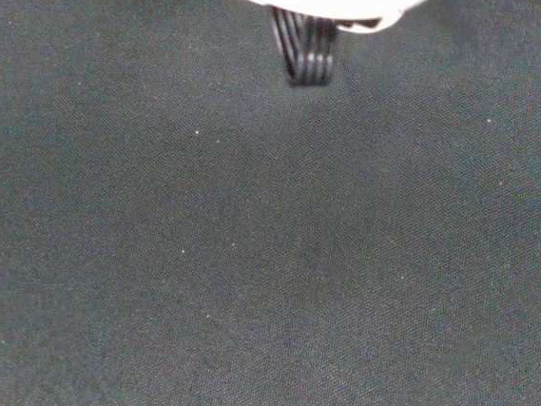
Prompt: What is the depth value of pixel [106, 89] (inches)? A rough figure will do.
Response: 8 in

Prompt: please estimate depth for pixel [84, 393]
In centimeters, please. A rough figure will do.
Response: 17 cm

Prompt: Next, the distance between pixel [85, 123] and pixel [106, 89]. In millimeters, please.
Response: 13 mm

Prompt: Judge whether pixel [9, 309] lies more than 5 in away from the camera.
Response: yes

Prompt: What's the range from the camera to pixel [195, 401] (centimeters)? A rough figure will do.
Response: 17 cm

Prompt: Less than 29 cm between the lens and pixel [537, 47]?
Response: yes

